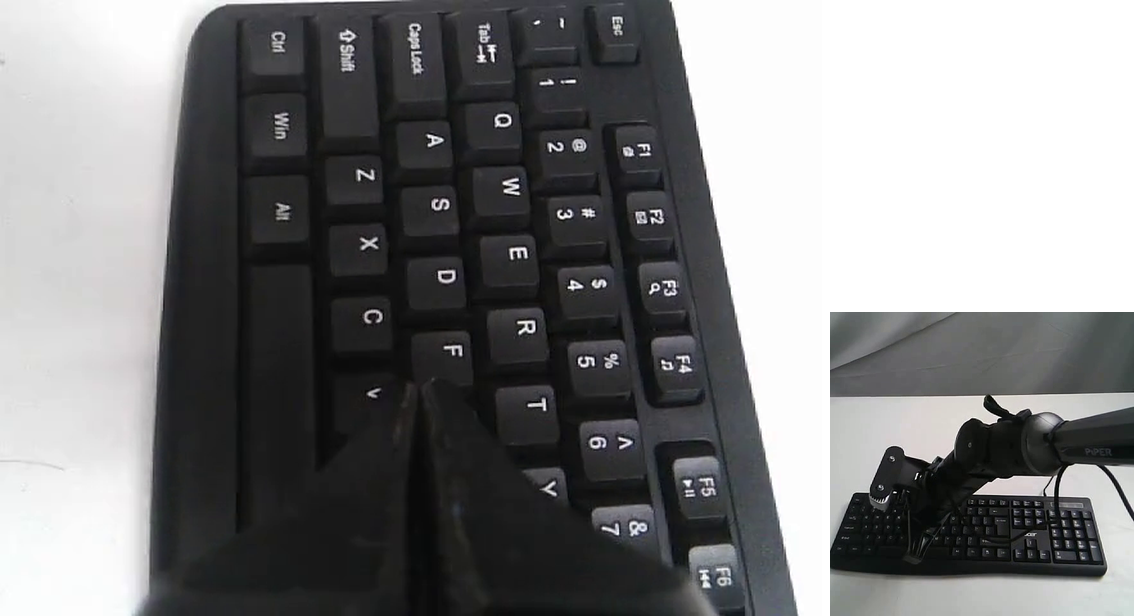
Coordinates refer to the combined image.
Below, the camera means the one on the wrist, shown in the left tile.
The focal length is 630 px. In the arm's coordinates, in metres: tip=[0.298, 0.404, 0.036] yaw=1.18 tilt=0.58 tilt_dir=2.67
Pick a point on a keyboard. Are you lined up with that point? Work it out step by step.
Keyboard: at (437, 207)
Where the gripper would land: (408, 455)
Gap right in the image ≈ 0.007 m
Gap up in the image ≈ 0.061 m
Image right, in the arm's axes = (cos(yaw), sin(yaw)) = (cos(1.18), sin(1.18)) = (0.381, 0.925)
Image up, in the arm's axes = (-sin(yaw), cos(yaw)) = (-0.925, 0.381)
Move = gap right * image right + gap up * image up = 0.007 * (0.381, 0.925) + 0.061 * (-0.925, 0.381) = (-0.054, 0.030) m
Target = tip + move = (0.298, 0.404) + (-0.054, 0.030) = (0.244, 0.434) m
Distance to move = sqrt((-0.054)^2 + 0.030^2) = 0.062 m
Lined up (within 0.02 m)? 0.062 >= 0.02, so no
